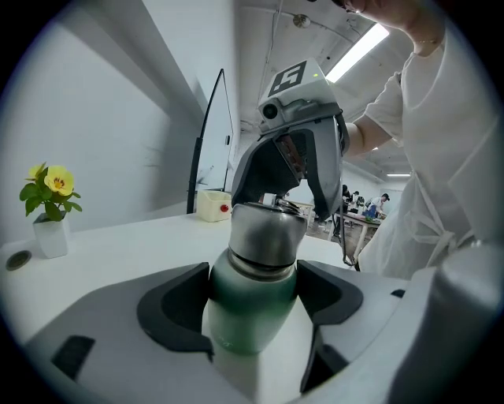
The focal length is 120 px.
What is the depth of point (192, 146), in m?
1.08
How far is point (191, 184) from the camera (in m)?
0.64
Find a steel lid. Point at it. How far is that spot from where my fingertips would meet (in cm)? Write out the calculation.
Where the fingertips would meet: at (260, 257), depth ≈ 11.0 cm
Steel lid: at (267, 235), depth ≈ 7.7 cm
Ahead = object depth - fingertip depth = 7.7 - 11.0 = -3.3 cm
Right of the fingertips ≈ 0.2 cm
Down from the fingertips ≈ -3.1 cm
Straight-line distance = √(ahead² + right² + down²) = √((-3.3)² + 0.2² + (-3.1)²) = 4.5 cm
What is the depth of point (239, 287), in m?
0.07
